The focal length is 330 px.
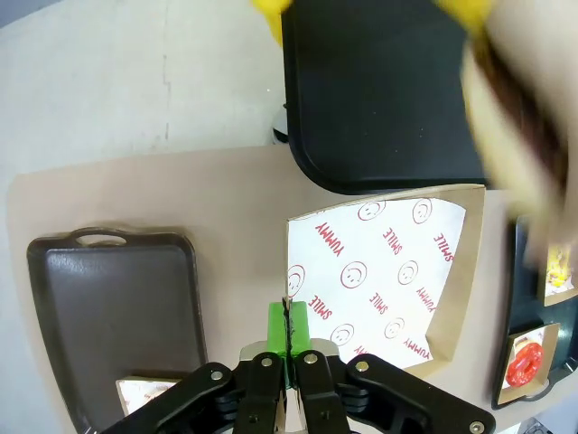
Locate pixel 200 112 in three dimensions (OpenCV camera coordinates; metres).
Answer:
(-0.309, -0.380, 1.072)

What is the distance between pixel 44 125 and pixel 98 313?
106.4cm

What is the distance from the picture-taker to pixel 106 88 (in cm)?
103.7

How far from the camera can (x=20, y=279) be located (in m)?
0.416

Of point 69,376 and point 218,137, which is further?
point 218,137

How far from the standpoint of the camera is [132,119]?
3.463ft

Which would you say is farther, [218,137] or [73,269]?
[218,137]

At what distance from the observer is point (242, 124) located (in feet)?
3.549

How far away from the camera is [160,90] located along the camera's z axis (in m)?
1.055

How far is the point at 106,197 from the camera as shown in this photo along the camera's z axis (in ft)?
1.371

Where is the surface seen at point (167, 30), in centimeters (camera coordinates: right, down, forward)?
(-46.2, -72.9, 104.2)

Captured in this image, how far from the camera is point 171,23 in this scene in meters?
1.042

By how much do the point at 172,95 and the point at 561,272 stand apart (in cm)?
121.9

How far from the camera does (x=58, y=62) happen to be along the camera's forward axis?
1.006 m

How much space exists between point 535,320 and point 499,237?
193 millimetres

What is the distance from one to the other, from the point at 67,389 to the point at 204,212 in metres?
0.408

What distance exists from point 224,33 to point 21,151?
3.188ft

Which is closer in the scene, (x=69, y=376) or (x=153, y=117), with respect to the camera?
(x=69, y=376)

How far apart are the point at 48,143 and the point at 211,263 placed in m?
1.109

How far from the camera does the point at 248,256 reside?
433 mm

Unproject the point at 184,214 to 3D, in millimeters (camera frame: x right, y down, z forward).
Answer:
(-140, -9, 425)
